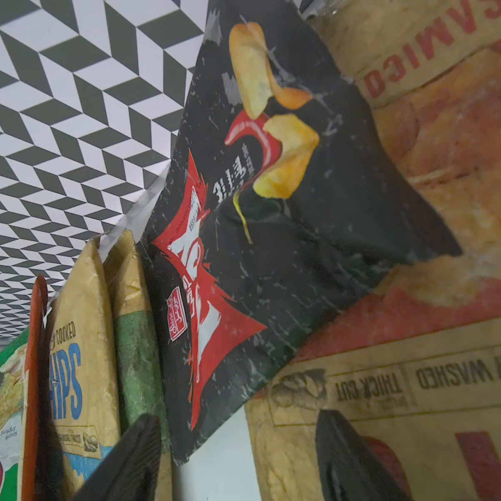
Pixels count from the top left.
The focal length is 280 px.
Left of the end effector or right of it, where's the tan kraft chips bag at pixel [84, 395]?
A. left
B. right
A. left
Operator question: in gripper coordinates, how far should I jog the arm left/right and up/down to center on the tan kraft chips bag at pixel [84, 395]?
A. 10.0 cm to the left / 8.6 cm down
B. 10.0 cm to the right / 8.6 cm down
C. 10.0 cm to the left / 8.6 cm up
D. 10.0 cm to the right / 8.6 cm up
A. 10.0 cm to the left / 8.6 cm down
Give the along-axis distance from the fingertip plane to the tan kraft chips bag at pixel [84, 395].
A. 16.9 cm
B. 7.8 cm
B. 7.8 cm
